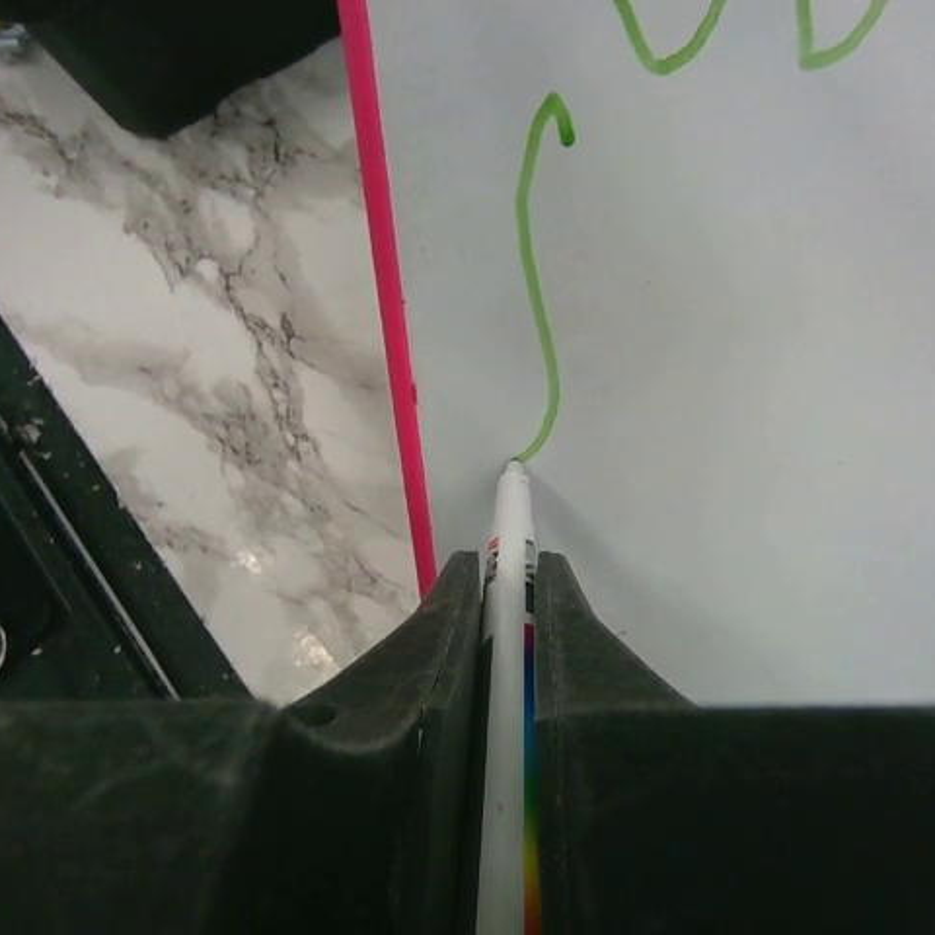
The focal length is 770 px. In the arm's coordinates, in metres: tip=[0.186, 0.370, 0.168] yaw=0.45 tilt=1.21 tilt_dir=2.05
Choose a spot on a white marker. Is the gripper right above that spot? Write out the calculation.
White marker: pixel (499, 881)
Where the gripper would land: (515, 573)
Offset right in the picture ≈ 0.004 m
Offset up in the picture ≈ -0.046 m
Picture right, in the arm's axes = (cos(yaw), sin(yaw)) = (cos(0.45), sin(0.45)) = (0.900, 0.435)
Picture up, in the arm's axes = (-sin(yaw), cos(yaw)) = (-0.435, 0.900)
Move = offset right × picture right + offset up × picture up = 0.004 × (0.900, 0.435) + (-0.046) × (-0.435, 0.900) = (0.024, -0.040) m
New position = tip + move = (0.186, 0.370) + (0.024, -0.040) = (0.210, 0.330) m
Distance to move = √(0.024² + (-0.040)²) = 0.047 m
Lined up (within 0.02 m)? 0.047 ≥ 0.02, so no
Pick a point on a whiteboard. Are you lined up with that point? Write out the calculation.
Whiteboard: pixel (850, 466)
Where the gripper would land: (515, 573)
Offset right in the picture ≈ 0.076 m
Offset up in the picture ≈ 0.028 m
Picture right, in the arm's axes = (cos(yaw), sin(yaw)) = (cos(0.45), sin(0.45)) = (0.900, 0.435)
Picture up, in the arm's axes = (-sin(yaw), cos(yaw)) = (-0.435, 0.900)
Move = offset right × picture right + offset up × picture up = 0.076 × (0.900, 0.435) + 0.028 × (-0.435, 0.900) = (0.056, 0.058) m
New position = tip + move = (0.186, 0.370) + (0.056, 0.058) = (0.242, 0.428) m
Distance to move = √(0.056² + 0.058²) = 0.081 m
Lined up (within 0.02 m)? 0.081 ≥ 0.02, so no
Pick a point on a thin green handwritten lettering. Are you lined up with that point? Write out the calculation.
Thin green handwritten lettering: pixel (552, 108)
Where the gripper would land: (515, 573)
Offset right in the picture ≈ 0.011 m
Offset up in the picture ≈ 0.082 m
Picture right, in the arm's axes = (cos(yaw), sin(yaw)) = (cos(0.45), sin(0.45)) = (0.900, 0.435)
Picture up, in the arm's axes = (-sin(yaw), cos(yaw)) = (-0.435, 0.900)
Move = offset right × picture right + offset up × picture up = 0.011 × (0.900, 0.435) + 0.082 × (-0.435, 0.900) = (-0.026, 0.079) m
New position = tip + move = (0.186, 0.370) + (-0.026, 0.079) = (0.160, 0.449) m
Distance to move = √((-0.026)² + 0.079²) = 0.083 m
Lined up (within 0.02 m)? 0.083 ≥ 0.02, so no
